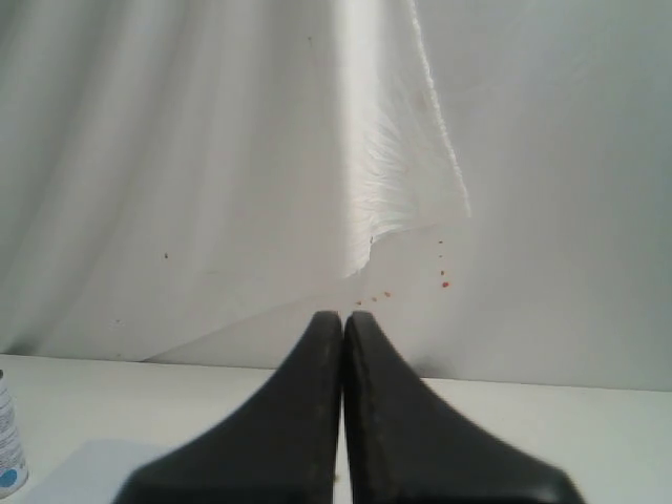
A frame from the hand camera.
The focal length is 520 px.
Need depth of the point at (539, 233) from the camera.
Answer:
63.3 cm or so.
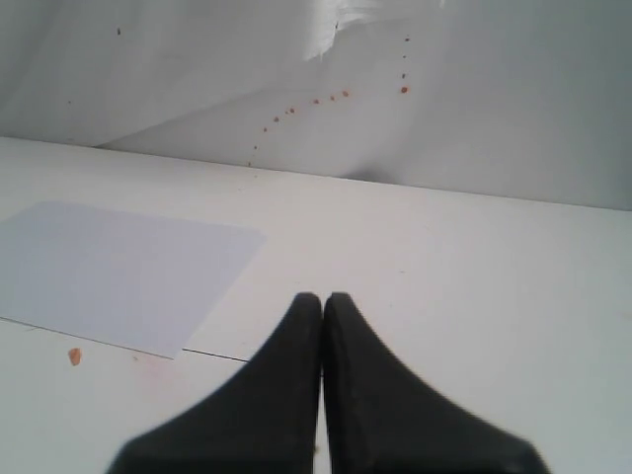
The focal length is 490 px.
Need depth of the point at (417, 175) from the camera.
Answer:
69.6 cm or so.
